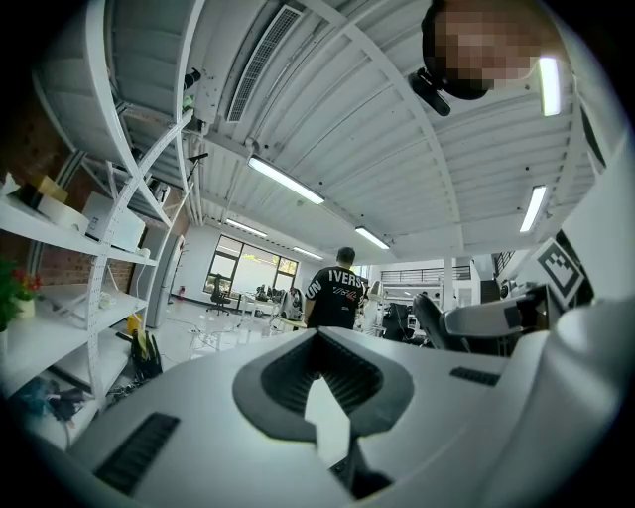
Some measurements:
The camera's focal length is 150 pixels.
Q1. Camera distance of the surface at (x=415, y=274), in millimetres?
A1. 4410 millimetres

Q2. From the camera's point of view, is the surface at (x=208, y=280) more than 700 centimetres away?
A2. nope

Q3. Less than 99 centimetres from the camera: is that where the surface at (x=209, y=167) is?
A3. nope

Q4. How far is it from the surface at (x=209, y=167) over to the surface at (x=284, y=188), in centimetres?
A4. 151 centimetres

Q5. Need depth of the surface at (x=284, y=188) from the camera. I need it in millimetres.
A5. 2661 millimetres

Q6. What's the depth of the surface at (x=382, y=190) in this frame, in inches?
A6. 90 inches

